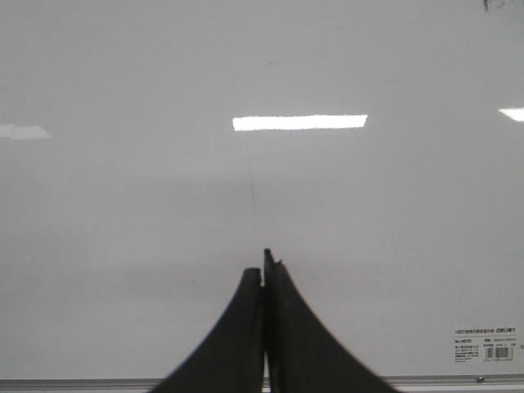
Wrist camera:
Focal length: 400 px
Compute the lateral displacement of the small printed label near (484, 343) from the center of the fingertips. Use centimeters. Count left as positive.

-17.5

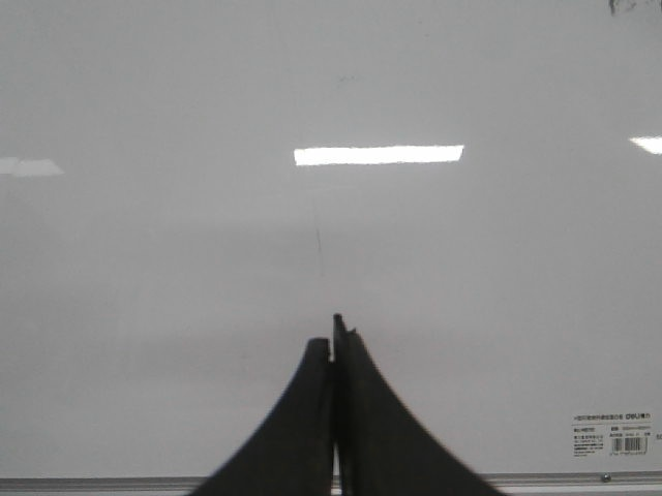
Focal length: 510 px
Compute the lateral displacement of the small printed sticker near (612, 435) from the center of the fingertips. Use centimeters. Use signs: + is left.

-17.6

